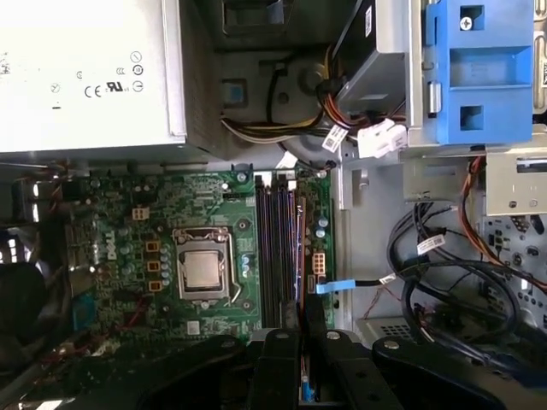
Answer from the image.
Work out how far the surface at x=268, y=102 is from the camera's viewpoint.
Answer: It's 308mm away.
Need depth of the surface at x=75, y=47 from the camera.
Answer: 157mm from the camera.
Quick one: the surface at x=178, y=61 nearer the lens than the surface at x=166, y=260?
Answer: Yep
Is the separation between the surface at x=168, y=309 and the camera under 200mm?
Answer: Nope
How distant is the surface at x=273, y=239 from the surface at x=168, y=309?
Answer: Roughly 119mm.
Estimate how far from the lens the surface at x=273, y=239 is.
Answer: The camera is 304mm from the surface at x=273, y=239.
depth from camera for the surface at x=361, y=43
Answer: It's 184mm away.
